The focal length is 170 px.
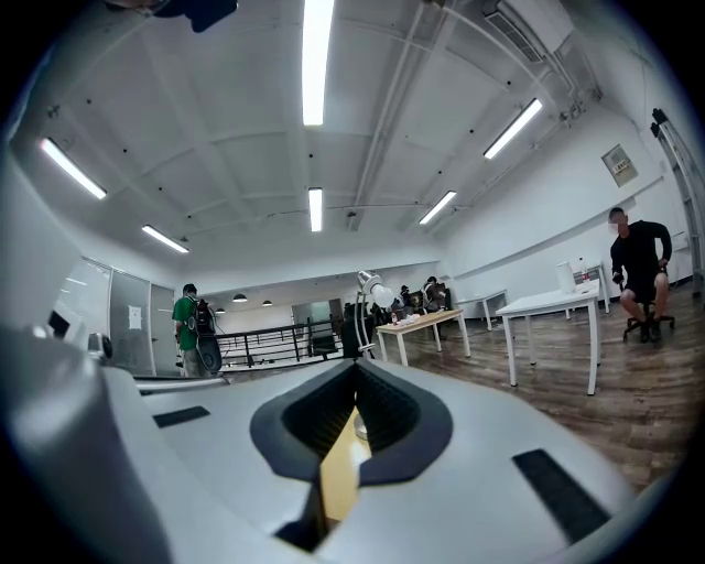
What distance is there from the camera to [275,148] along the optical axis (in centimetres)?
217.6

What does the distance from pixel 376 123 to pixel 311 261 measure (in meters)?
3.42

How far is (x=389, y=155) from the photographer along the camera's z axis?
7.901 ft

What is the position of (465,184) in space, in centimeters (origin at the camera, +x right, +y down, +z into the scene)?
(265.4, -223.0, 323.9)

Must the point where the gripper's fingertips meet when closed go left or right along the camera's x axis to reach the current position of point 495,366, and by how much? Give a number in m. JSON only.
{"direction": "right", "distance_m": 1.763}

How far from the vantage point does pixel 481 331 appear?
3110 mm

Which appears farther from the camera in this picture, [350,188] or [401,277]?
[401,277]

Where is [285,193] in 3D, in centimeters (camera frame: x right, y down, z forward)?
(-146.4, -180.9, 319.5)

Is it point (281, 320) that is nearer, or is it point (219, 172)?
point (219, 172)

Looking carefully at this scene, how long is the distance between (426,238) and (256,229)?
5.22m

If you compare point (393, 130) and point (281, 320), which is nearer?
point (393, 130)

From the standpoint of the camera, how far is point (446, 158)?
255.9cm

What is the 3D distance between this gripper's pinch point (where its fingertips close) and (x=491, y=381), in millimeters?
2169

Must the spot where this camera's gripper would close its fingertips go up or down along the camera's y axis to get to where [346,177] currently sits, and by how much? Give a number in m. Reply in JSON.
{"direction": "up", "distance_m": 2.067}

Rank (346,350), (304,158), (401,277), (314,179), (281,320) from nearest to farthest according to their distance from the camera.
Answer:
(346,350) → (304,158) → (314,179) → (281,320) → (401,277)

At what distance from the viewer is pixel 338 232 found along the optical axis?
185.07 inches

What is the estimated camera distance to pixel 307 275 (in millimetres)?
4316

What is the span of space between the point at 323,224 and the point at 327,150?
7.049 feet

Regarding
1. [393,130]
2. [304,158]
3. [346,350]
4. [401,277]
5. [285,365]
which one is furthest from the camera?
[401,277]

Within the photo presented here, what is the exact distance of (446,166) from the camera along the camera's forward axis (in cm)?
278.5

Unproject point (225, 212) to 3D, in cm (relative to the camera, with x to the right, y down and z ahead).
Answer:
(-305.8, -155.9, 321.7)

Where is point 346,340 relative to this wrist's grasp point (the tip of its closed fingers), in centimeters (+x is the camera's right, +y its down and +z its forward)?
(-6.9, 56.3, 145.2)

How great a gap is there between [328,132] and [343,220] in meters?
2.40

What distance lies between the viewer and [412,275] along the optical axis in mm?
6447

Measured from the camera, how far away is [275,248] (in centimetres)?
428.4

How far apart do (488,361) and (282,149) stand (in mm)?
4446

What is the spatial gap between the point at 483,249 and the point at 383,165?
3.25 meters
